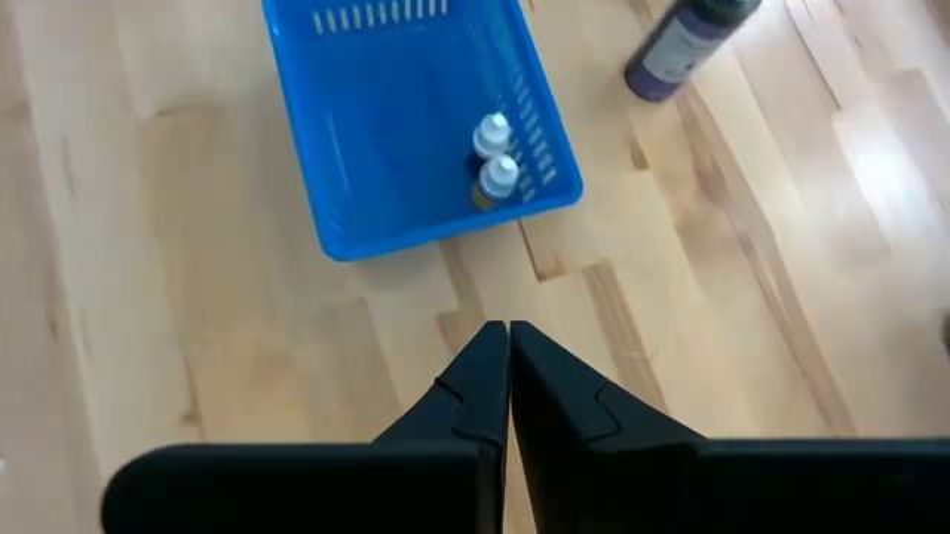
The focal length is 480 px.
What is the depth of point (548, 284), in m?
0.258
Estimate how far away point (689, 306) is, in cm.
26.6
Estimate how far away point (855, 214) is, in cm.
29.3
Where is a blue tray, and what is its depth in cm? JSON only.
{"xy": [373, 149], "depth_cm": 26.0}
